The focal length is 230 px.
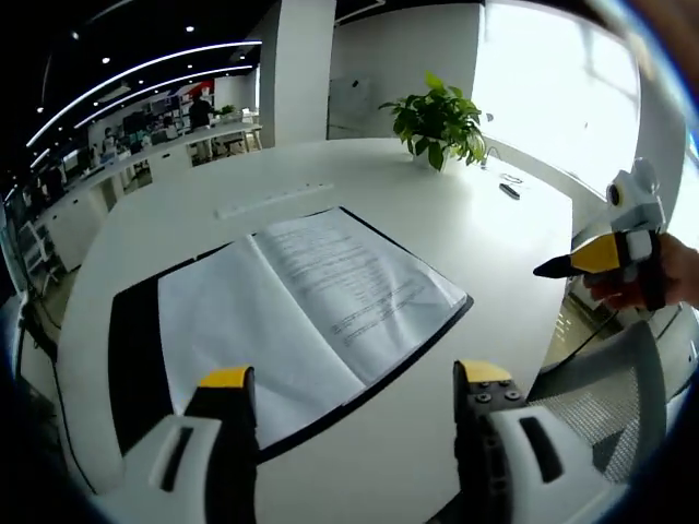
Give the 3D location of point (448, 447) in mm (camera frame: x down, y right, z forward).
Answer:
(169, 87, 145)

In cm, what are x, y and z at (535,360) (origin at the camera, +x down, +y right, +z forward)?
(12.8, 23.8, 20.8)

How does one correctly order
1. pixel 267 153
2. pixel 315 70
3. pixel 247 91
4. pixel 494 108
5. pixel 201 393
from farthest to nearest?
pixel 247 91
pixel 315 70
pixel 494 108
pixel 267 153
pixel 201 393

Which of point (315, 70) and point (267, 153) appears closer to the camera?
point (267, 153)

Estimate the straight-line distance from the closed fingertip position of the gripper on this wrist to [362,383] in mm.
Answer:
93

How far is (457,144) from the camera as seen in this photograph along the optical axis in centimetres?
69.0

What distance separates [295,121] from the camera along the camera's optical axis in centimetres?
240.6

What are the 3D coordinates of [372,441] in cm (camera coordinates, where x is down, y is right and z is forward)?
(15.6, 1.7, 15.5)

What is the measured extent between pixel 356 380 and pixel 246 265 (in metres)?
0.22

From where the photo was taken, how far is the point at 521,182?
93.9cm

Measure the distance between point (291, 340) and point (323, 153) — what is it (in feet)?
2.72

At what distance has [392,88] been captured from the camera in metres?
2.30

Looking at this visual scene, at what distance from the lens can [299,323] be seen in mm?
238

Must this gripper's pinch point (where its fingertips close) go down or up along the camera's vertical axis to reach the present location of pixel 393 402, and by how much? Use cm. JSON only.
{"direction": "down", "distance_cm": 7.3}

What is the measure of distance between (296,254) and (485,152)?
2.703 feet

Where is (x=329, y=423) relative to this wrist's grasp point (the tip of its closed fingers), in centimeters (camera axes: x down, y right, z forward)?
(8.4, -2.4, 5.1)

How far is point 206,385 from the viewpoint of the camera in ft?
0.24

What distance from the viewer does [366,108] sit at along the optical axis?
267.8 centimetres

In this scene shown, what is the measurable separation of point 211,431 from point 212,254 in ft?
1.11

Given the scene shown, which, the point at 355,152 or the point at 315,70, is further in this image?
the point at 315,70

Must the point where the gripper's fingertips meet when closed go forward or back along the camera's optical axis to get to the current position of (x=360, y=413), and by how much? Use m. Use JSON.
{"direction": "forward", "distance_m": 0.061}

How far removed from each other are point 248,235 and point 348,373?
0.908 feet

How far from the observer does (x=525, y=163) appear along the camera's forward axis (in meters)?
1.55

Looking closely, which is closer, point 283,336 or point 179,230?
point 283,336

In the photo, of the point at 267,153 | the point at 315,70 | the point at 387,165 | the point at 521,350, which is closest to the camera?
the point at 521,350

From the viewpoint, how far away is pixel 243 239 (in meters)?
0.35

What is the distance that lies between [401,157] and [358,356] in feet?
2.90
